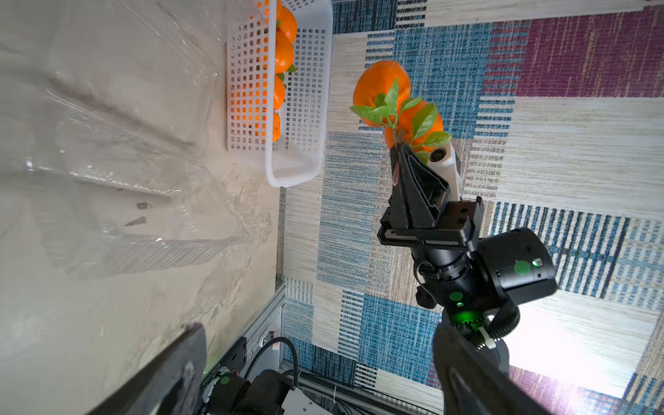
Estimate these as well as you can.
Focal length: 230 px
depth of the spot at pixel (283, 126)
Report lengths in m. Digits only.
0.55
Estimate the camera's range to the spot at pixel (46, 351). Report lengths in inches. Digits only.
8
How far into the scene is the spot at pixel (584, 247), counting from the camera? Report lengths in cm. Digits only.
46
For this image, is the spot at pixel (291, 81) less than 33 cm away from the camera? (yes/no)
No
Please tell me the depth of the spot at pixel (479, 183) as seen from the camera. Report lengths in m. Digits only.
0.50
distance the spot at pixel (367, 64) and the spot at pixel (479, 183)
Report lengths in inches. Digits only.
14
